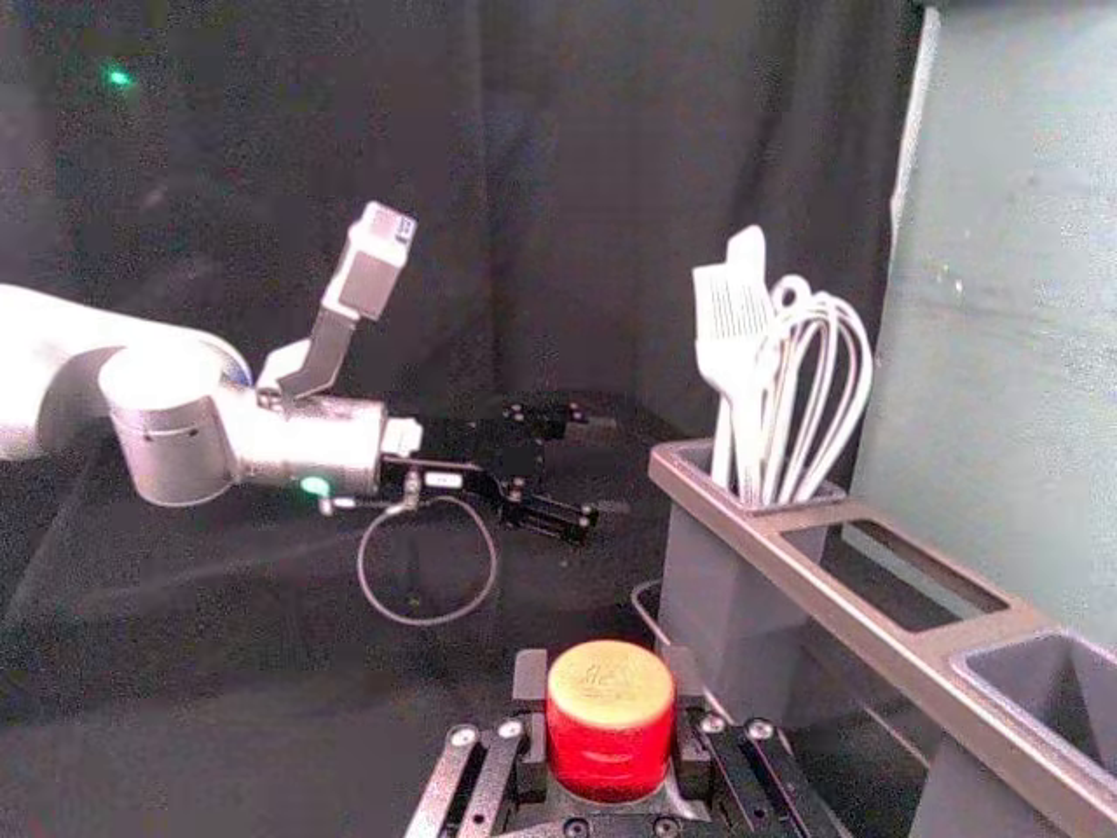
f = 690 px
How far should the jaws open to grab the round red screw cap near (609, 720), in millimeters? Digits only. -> 24
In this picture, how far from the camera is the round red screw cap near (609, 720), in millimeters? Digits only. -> 121
